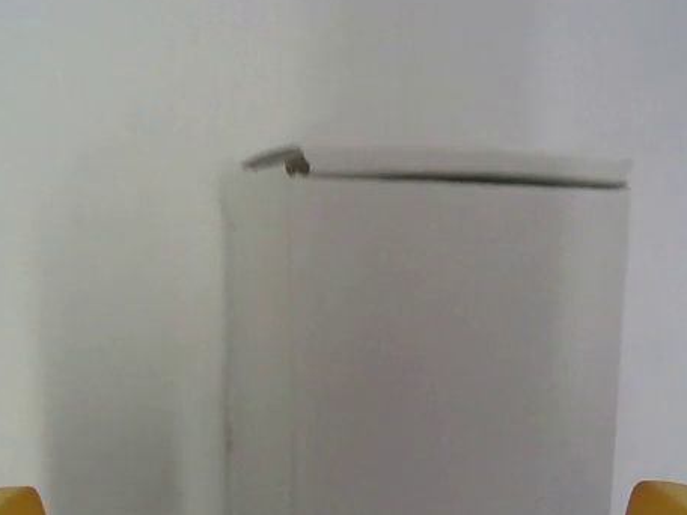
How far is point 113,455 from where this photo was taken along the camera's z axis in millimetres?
142

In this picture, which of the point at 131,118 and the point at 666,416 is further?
the point at 666,416

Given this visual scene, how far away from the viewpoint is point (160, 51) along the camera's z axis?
0.145m

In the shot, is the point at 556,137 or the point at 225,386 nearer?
the point at 225,386

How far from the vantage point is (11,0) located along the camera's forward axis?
130 millimetres

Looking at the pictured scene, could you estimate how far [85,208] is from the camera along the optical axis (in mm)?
138

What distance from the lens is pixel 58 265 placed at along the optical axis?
0.135 m

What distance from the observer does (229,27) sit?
0.153 metres

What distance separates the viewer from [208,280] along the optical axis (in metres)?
0.152

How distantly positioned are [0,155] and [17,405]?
0.186 ft

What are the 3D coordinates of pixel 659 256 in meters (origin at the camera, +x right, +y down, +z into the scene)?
(0.128, 0.000, 0.240)

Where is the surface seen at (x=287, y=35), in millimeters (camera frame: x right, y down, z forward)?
(-15, -59, 161)

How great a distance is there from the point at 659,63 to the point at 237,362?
0.654 feet

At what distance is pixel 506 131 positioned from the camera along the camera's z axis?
19.8 cm

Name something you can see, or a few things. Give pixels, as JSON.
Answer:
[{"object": "paper box", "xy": [428, 398]}]

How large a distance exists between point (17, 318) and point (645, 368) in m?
0.227

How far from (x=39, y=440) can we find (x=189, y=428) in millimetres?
35

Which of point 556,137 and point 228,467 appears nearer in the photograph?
point 228,467
